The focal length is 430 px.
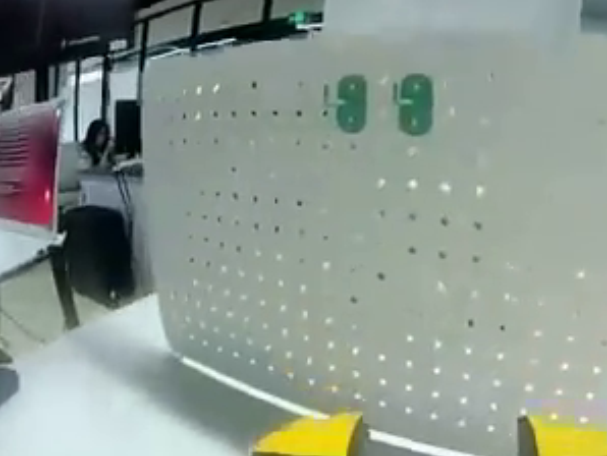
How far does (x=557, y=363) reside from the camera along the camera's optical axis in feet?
0.893

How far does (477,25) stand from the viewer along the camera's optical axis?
2402mm

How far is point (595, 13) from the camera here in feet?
5.716

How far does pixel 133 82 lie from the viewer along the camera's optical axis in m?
5.141

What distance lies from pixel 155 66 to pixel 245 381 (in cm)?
37.1

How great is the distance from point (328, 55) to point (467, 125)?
0.126 meters

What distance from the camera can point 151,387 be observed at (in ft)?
1.615

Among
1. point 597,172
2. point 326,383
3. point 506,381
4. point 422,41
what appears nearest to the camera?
point 597,172

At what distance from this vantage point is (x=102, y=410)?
442 mm

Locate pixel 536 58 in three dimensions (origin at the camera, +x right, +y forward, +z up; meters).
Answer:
(0.147, 0.236, 0.114)

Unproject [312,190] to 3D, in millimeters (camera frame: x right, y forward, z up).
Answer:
(7, 360, 31)

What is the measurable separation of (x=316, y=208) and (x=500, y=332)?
0.179m

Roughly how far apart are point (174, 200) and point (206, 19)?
4.621 meters

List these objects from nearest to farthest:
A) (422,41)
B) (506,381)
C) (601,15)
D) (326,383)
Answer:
(422,41) → (506,381) → (326,383) → (601,15)

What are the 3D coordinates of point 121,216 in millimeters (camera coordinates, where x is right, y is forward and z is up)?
(-1182, 2580, 60)

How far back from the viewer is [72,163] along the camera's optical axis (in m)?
3.651

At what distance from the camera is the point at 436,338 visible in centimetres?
32.6

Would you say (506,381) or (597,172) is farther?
(506,381)

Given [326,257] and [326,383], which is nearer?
[326,257]

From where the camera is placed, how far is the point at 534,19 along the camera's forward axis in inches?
86.46

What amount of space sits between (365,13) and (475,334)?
2828mm

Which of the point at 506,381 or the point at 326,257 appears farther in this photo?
the point at 326,257

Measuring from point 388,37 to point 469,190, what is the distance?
12.9 cm
